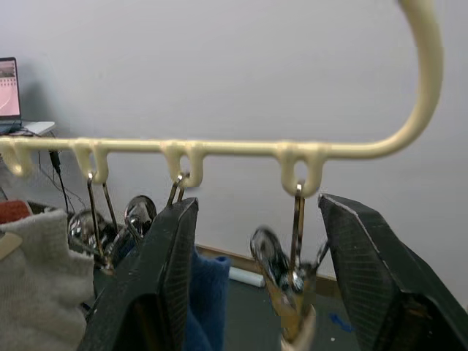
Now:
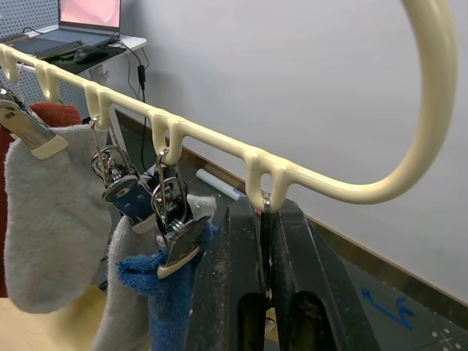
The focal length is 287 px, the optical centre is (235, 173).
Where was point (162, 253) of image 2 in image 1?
moved
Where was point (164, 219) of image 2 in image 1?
moved
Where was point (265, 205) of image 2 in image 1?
moved
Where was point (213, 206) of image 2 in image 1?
moved
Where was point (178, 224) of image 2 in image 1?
moved
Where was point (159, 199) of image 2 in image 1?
moved
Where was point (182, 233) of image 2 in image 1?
moved
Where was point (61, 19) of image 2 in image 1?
out of view
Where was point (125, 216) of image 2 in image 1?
moved
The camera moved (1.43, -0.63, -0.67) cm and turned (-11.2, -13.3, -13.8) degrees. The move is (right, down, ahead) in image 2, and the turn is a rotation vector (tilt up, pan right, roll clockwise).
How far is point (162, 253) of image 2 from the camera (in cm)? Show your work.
In image 1: it moved, so can't triangulate
Estimated depth ≈ 11.0 cm
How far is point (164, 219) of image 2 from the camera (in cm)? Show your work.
In image 1: it moved, so can't triangulate
Estimated depth ≈ 11.2 cm
